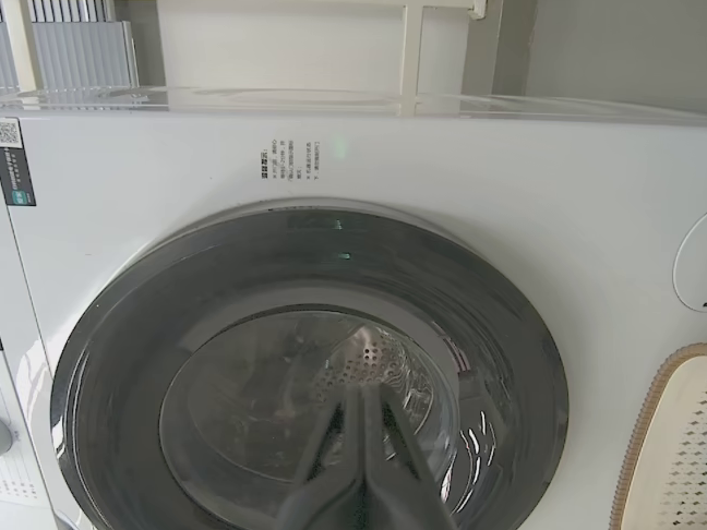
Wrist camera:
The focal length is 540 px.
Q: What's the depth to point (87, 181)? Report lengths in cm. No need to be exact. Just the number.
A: 41
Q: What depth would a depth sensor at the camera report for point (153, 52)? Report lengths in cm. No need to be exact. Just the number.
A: 118
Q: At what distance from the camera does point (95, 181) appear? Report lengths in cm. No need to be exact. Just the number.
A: 41
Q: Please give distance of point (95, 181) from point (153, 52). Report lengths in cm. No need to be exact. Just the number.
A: 89
